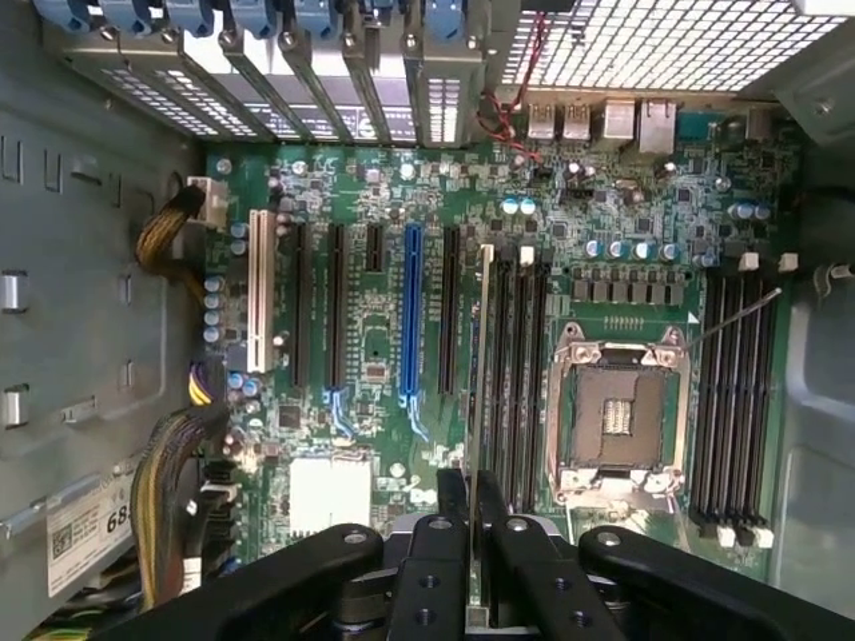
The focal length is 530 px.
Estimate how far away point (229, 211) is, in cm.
28.6
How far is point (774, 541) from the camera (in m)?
0.289
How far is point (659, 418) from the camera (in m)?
0.288
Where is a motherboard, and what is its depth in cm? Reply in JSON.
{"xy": [444, 250], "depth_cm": 27.5}
